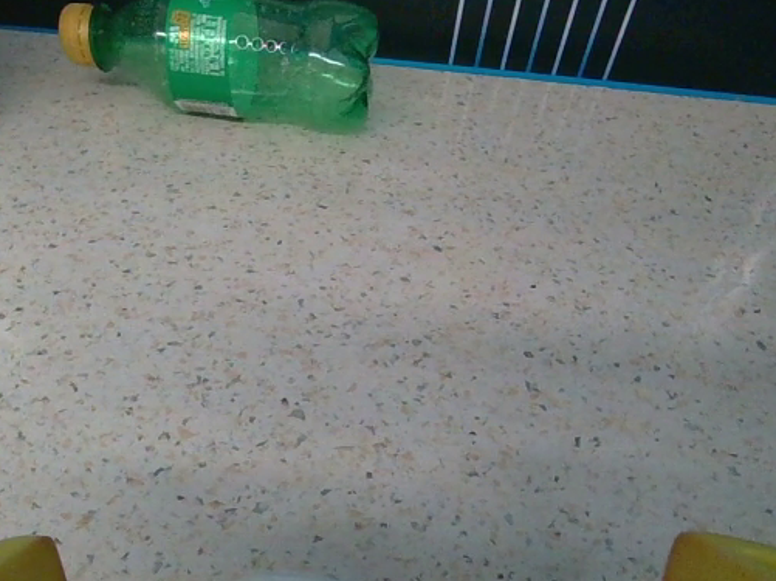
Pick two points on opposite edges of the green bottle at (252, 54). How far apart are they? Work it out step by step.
Actual size: about 15.8 cm
Edges: (59, 29), (370, 70)
Size in the image = sqrt((370 - 59)^2 + (70 - 29)^2) = 314 px
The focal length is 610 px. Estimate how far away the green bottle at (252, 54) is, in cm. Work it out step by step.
Distance = focal length * actual size / size in the image = 610 * 15.8 / 314 = 30.7 cm
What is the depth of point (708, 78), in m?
0.424
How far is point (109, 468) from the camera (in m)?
0.185
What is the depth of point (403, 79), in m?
0.380
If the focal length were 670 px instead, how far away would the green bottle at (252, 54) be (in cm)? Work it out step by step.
Distance = focal length * actual size / size in the image = 670 * 15.8 / 314 = 33.7 cm
